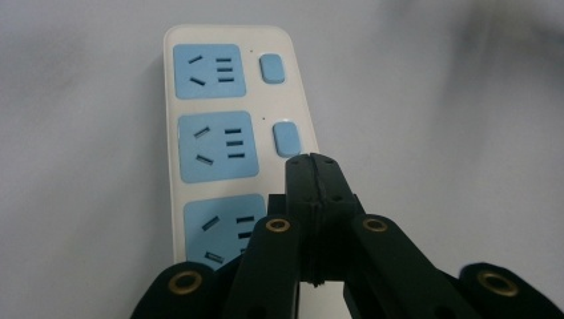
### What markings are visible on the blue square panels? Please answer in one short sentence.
Each blue panel has dark, narrow socket slots, some slanted and some horizontal.

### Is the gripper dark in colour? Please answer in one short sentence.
Yes, the gripper is dark in colour.

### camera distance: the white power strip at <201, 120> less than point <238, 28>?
yep

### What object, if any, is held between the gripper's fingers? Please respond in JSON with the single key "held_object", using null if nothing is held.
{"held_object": null}

